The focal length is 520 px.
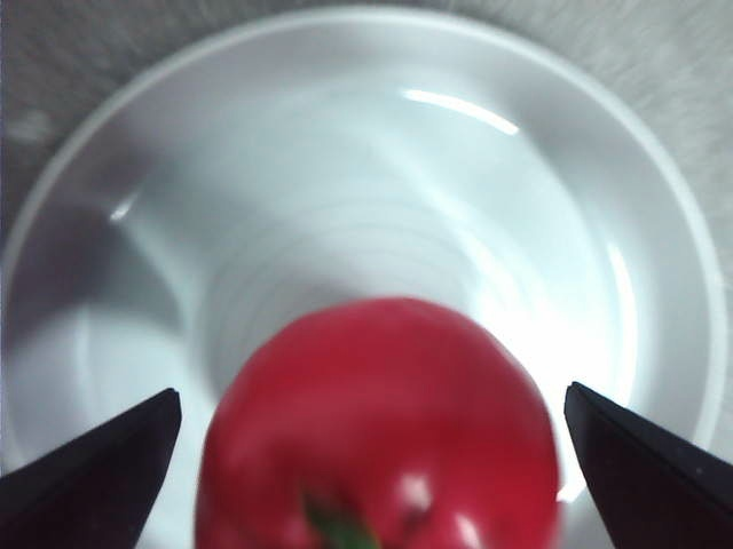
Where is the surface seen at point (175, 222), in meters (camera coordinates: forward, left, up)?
(0.137, 0.052, 0.014)

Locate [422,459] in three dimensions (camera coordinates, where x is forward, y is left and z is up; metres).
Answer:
(0.089, -0.008, -0.031)

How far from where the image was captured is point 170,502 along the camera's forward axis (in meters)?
0.158

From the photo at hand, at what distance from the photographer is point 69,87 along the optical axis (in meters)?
0.131

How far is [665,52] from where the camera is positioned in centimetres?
13.6

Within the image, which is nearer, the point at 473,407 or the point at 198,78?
the point at 473,407

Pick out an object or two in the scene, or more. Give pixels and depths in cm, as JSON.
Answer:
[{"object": "plate", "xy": [641, 195], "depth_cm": 13.3}, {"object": "tomato", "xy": [378, 429], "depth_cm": 9.0}]

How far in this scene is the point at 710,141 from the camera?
0.143 m

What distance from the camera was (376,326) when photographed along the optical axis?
0.343 feet

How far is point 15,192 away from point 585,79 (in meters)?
0.147

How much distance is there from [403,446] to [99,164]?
0.098m

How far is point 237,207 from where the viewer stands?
5.40 inches

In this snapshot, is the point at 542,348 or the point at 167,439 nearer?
the point at 167,439

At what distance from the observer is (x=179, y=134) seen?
0.420ft

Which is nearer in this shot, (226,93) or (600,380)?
(226,93)

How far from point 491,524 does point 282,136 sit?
9.9 cm

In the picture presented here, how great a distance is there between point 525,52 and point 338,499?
4.05 inches

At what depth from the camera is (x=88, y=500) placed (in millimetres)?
89
